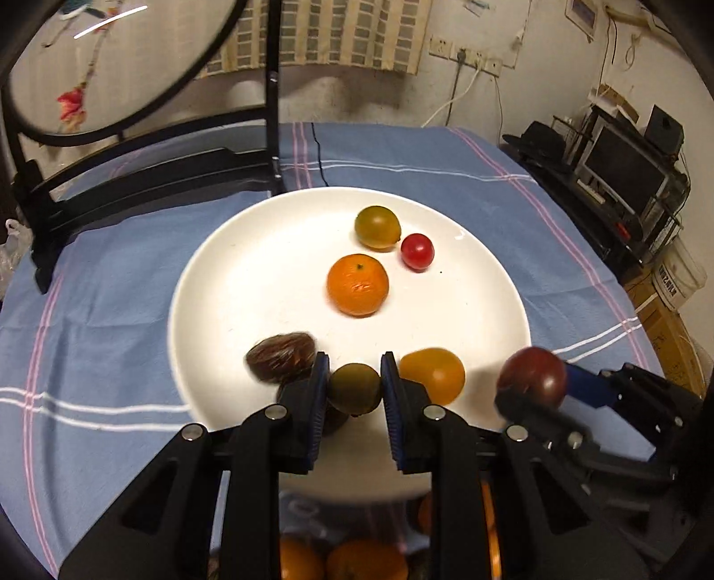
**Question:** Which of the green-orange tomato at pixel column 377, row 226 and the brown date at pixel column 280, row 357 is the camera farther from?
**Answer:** the green-orange tomato

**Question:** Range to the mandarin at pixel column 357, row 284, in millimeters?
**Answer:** 180 millimeters

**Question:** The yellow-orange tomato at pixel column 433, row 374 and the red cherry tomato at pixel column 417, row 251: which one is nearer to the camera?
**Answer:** the yellow-orange tomato

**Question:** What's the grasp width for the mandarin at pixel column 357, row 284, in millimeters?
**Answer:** 43 millimeters

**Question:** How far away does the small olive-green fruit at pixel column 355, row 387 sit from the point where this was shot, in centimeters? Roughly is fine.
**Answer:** 11 centimeters

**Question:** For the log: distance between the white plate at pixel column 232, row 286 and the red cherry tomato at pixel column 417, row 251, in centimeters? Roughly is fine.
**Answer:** 15 centimeters

